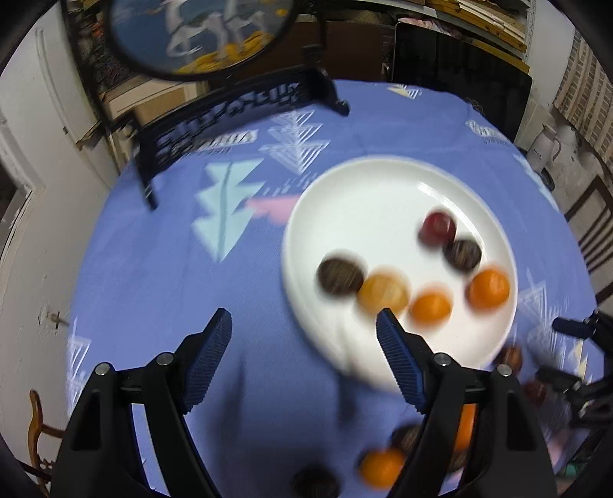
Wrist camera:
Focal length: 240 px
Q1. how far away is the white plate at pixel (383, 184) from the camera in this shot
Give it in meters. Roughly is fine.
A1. Approx. 0.27 meters

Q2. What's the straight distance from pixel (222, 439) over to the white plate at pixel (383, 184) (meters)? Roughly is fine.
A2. Approx. 0.32 meters

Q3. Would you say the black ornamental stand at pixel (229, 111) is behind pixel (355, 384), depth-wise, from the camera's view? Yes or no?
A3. Yes

